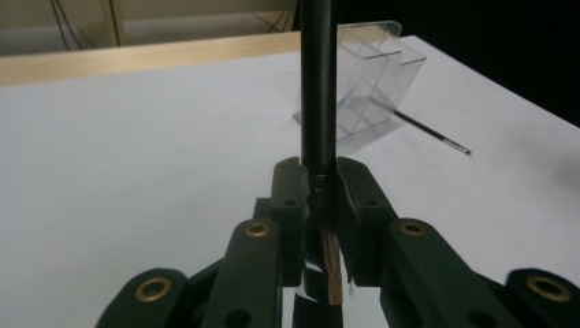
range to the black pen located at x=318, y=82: 82 millimeters
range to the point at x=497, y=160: 371 millimeters
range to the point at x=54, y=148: 231 millimeters
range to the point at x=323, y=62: 81 millimeters
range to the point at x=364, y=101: 296 millimeters
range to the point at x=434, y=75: 510 millimeters
